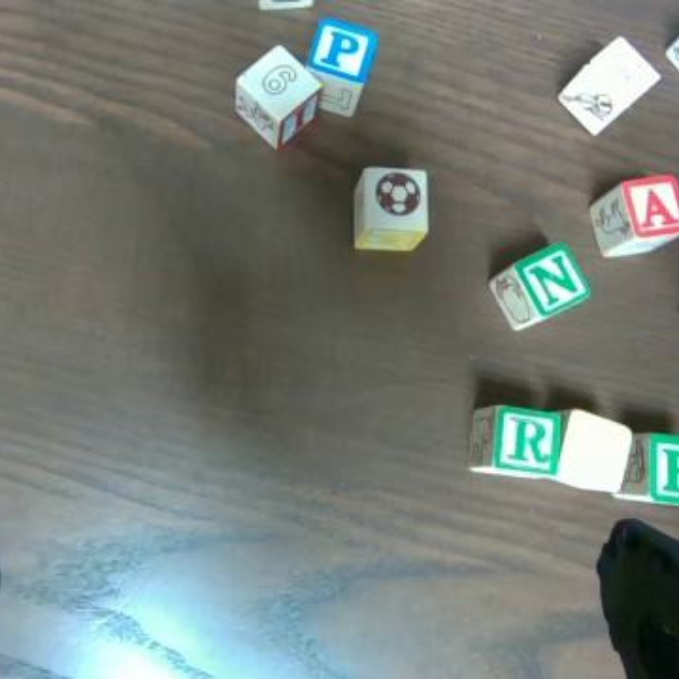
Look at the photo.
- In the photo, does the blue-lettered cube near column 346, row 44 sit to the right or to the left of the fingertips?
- right
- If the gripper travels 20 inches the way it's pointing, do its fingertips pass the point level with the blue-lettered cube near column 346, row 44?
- yes
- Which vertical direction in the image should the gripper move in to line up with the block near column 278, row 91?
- up
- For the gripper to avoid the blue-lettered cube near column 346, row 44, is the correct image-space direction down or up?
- down
